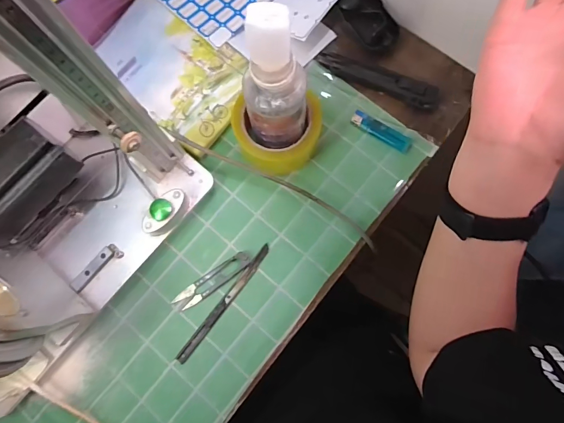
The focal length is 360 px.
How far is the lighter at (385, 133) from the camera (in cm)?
45.4
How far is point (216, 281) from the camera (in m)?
0.420
